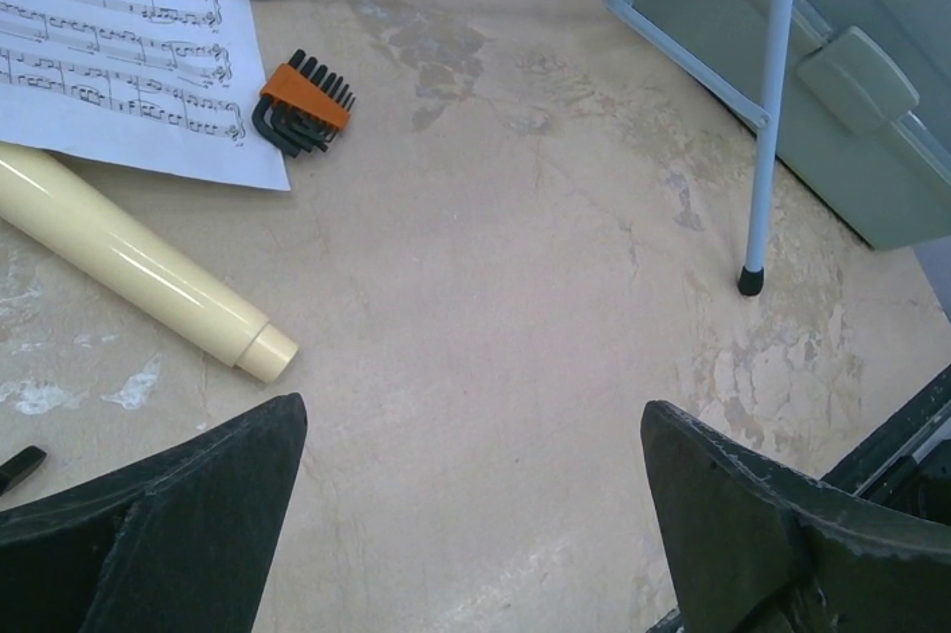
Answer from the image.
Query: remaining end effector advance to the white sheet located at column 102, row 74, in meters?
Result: About 0.202 m along the axis.
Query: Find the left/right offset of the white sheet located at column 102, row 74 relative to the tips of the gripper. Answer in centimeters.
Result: Roughly 19.4 cm to the left for the white sheet located at column 102, row 74.
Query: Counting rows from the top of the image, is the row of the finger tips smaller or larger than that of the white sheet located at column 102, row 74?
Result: The row number is larger for the finger tips.
